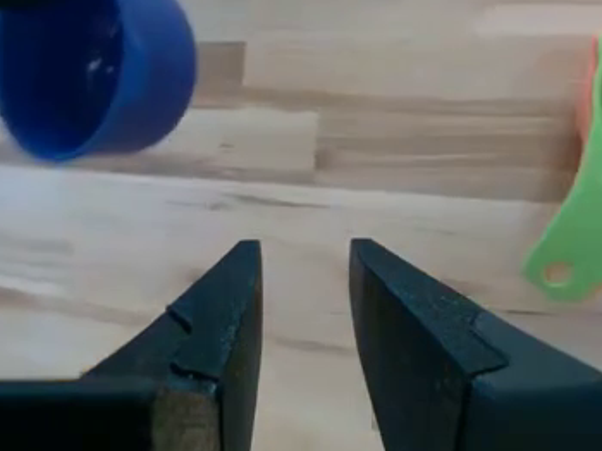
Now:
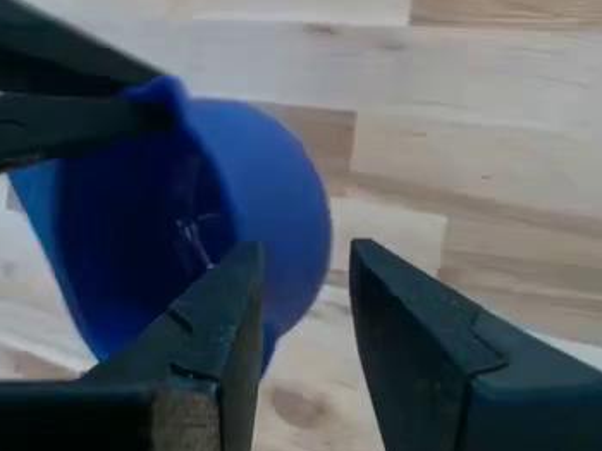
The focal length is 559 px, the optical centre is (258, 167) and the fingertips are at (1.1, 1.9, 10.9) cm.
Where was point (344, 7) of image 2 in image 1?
out of view
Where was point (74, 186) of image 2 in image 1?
[9, 42]
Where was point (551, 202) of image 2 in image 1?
[391, 91]
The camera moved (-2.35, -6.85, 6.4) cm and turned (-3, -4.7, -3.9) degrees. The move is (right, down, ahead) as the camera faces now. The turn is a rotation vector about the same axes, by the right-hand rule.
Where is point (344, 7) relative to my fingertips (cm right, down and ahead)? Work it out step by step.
In image 1: out of view, so can't triangulate
Estimated depth ≈ 28.6 cm
Right of the camera = (x − centre x) × depth ÷ focal length = (344 − 258) × 28.6 ÷ 559 = 4.4 cm
Down from the camera = (y − centre y) × depth ÷ focal length = (7 − 167) × 28.6 ÷ 559 = -8.2 cm
From the fingertips = (right, down, depth) − fingertips = (4.4, -8.2, 28.6) − (1.1, 1.9, 10.9) = (3.3, -10.1, 17.7) cm
If I closed now, would that point be between the fingertips? no
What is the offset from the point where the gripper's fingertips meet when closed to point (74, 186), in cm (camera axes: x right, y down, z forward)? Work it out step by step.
In image 1: (9, 42)
Lens distortion: small
Corrected for the turn = (9, 42) rotated by (3, 4.7, 3.9) degrees = (69, 0)
Disparity in y = 0 − 186 = -186 px
Pixels from centre = 0 − 167 = -167 px
Depth = (focal length × move down − pixels from centre × move ahead) ÷ disparity = (559 × (-6.85) − (-167) × 6.4) ÷ (-186) = (-3829.15 − (-1068.8)) ÷ (-186) = -2760.35 ÷ (-186) = 14.8 cm
Right of the camera = (x − centre x) × depth ÷ focal length = (74 − 258) × 14.8 ÷ 559 = -4.9 cm
Down from the camera = (y − centre y) × depth ÷ focal length = (186 − 167) × 14.8 ÷ 559 = 0.5 cm
From the fingertips = (right, down, depth) − fingertips = (-4.9, 0.5, 14.8) − (1.1, 1.9, 10.9) = (-6.0, -1.4, 3.9) cm
If I closed now, would that point be between the fingertips? no
